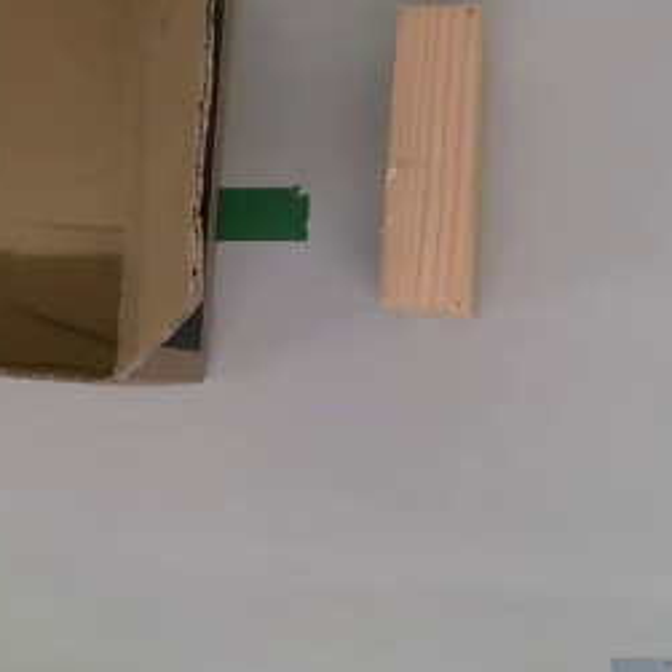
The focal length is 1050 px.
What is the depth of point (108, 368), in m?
0.490
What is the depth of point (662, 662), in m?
0.416
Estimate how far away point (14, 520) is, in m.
0.503
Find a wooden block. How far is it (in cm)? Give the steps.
Location: (429, 223)
Edge pixels: (427, 311), (440, 6)
Apparent span = sqrt((440 - 427)**2 + (311 - 6)**2) = 305 px
Real span ~ 12.4 cm
Depth = focal length * real span / apparent span = 1050 * 12.4 / 305 = 42.7 cm
